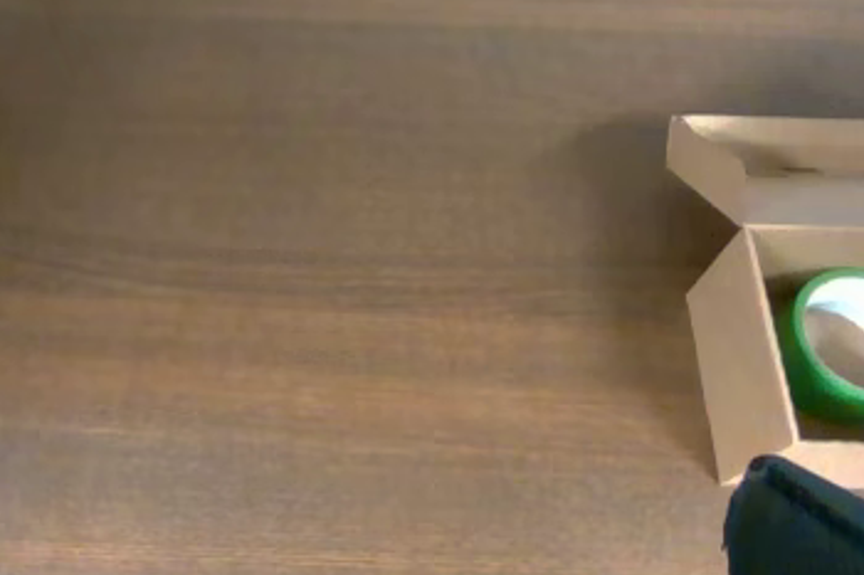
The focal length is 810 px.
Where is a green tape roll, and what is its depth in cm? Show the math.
Position in the image: (857, 294)
Endpoints: (828, 417), (861, 270)
Span in the image = sqrt((861 - 828)^2 + (417 - 270)^2) = 151 px
Real span: about 9.9 cm
Distance = focal length * real span / span in the image = 810 * 9.9 / 151 = 53.1 cm
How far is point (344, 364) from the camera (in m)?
0.548
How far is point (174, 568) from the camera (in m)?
0.484
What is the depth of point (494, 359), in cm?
54.9
